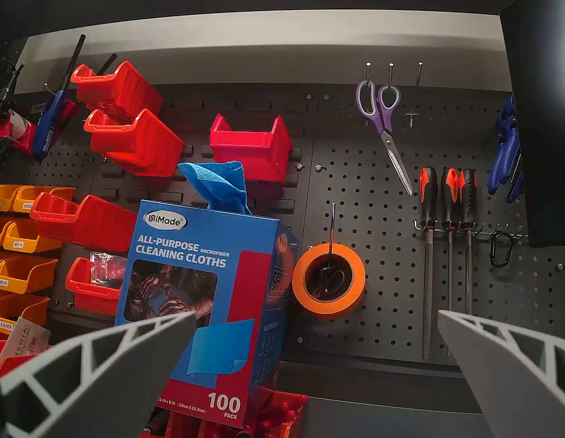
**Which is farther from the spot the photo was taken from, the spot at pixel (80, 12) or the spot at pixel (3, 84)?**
I'd go with the spot at pixel (3, 84).

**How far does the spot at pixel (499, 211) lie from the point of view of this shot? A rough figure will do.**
Close to 0.56 m.

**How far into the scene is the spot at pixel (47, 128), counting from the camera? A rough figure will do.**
Depth: 0.67 m.

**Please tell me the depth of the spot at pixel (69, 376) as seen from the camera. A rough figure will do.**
Around 0.07 m.

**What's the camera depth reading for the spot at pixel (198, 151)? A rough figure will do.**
Estimated at 0.72 m.

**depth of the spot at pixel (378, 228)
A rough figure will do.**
Approximately 0.60 m.

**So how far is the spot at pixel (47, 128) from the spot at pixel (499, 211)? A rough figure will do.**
Somewhere around 0.84 m.

